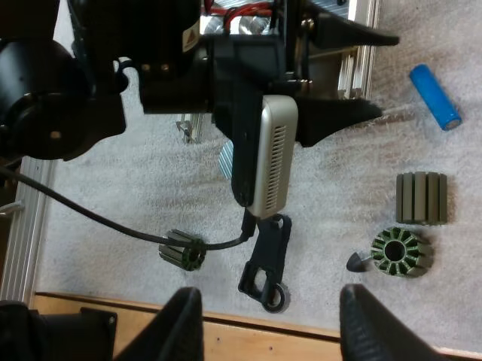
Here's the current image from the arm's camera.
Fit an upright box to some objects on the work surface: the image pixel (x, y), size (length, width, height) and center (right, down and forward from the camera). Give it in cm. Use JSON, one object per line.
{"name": "green slotted motor stator", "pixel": [396, 251], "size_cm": [4.1, 3.7, 3.9], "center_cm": [13.8, 6.2, 38.6]}

